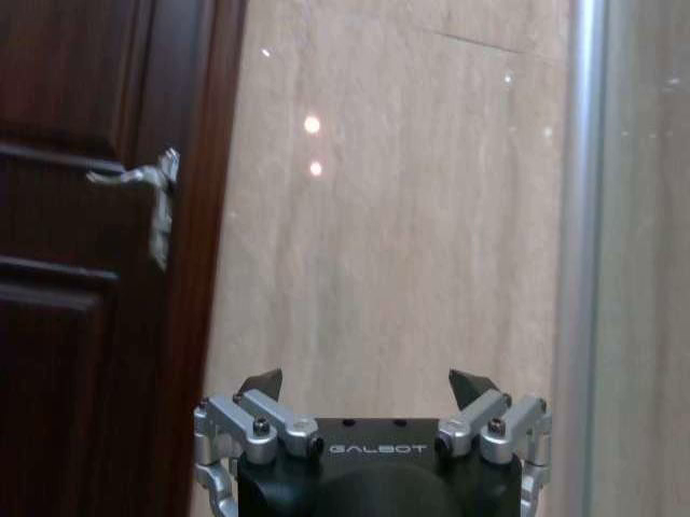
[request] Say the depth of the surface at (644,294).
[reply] The surface at (644,294) sits about 20.8 inches away.
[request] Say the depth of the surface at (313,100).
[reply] The surface at (313,100) sits about 20.3 inches away.
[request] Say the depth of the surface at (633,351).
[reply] The surface at (633,351) sits about 20.2 inches away.
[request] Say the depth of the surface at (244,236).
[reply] The surface at (244,236) sits about 19.6 inches away.
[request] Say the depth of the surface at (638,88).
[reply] The surface at (638,88) sits about 20.3 inches away.
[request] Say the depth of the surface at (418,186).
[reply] The surface at (418,186) sits about 20.4 inches away.
